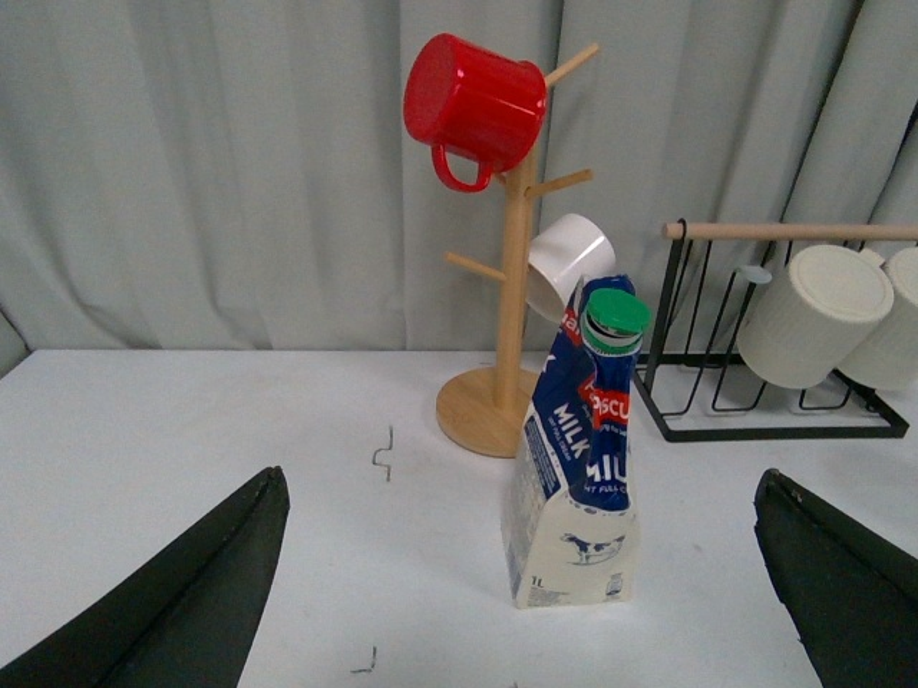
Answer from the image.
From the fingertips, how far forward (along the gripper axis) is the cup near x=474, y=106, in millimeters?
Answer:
Close to 294 mm.
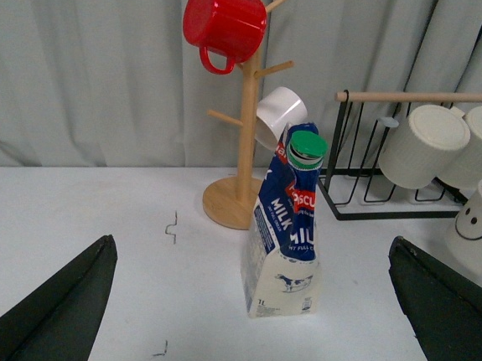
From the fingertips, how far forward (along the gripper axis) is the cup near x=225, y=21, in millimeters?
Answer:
Close to 293 mm.
